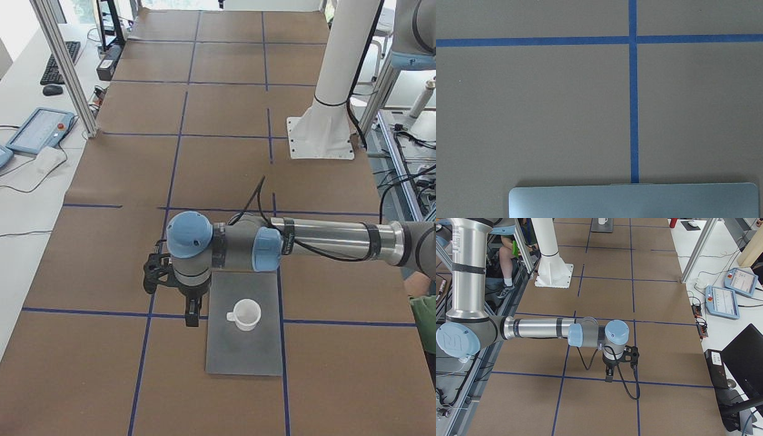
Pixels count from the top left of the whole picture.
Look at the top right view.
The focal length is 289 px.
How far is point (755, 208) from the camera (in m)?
0.350
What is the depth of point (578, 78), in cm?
36.8
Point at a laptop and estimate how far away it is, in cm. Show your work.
Position in the image: (633, 215)
Edge pixels: (508, 215), (758, 215)
Span in the image = 758 - 508 = 250 px
Real span ~ 30.6 cm
Distance = focal length * real span / span in the image = 289 * 30.6 / 250 = 35.4 cm
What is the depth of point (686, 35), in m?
0.366
